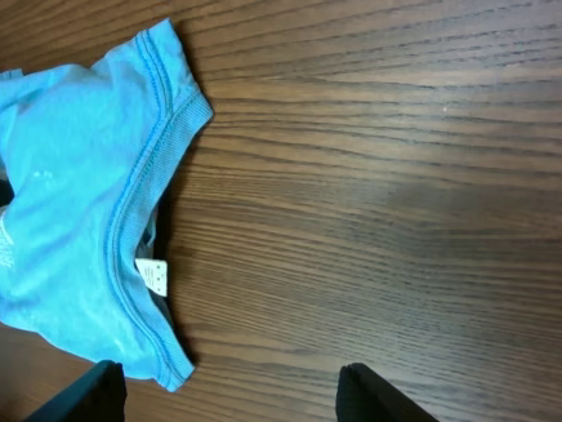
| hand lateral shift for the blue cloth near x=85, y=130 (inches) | left by 3.8 |
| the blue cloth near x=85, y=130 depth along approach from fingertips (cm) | 20.6 |
